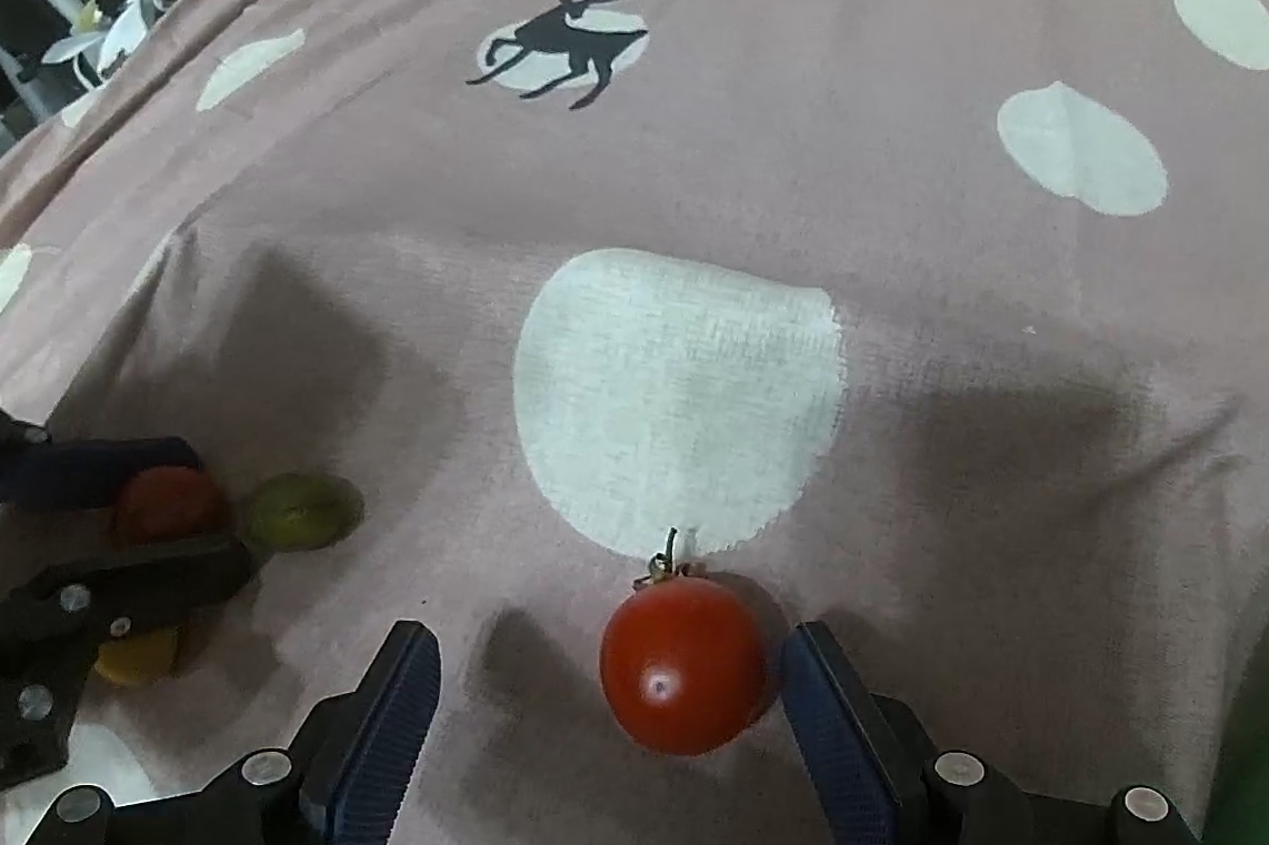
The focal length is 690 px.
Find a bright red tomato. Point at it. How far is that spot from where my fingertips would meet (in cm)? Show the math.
Where the fingertips would meet: pixel (612, 645), depth ≈ 12.9 cm
Bright red tomato: pixel (682, 667), depth ≈ 10.7 cm
Ahead = object depth - fingertip depth = 10.7 - 12.9 = -2.2 cm
Right of the fingertips ≈ 1.1 cm
Down from the fingertips ≈ -0.2 cm
Distance = sqrt(ahead^2 + right^2 + down^2) = sqrt((-2.2)^2 + 1.1^2 + (-0.2)^2) = 2.5 cm
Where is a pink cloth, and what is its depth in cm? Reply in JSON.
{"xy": [836, 30], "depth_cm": 22.2}
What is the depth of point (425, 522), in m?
0.15
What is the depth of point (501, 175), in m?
0.20
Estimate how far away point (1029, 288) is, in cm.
15.4
